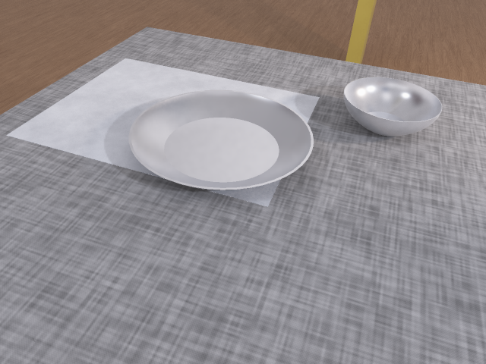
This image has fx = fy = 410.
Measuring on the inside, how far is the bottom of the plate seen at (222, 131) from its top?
2.5 cm

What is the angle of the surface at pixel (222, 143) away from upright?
90°

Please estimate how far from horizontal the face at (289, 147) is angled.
27°

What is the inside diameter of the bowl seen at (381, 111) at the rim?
14.1 cm

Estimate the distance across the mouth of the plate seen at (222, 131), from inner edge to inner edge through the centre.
24.1 cm

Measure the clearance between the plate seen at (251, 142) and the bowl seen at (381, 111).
7.1 cm

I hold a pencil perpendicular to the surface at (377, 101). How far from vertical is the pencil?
41°

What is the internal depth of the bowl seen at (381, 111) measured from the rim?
4.4 cm

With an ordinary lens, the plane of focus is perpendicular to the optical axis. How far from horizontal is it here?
51°

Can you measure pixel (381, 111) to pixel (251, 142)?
23.8 cm

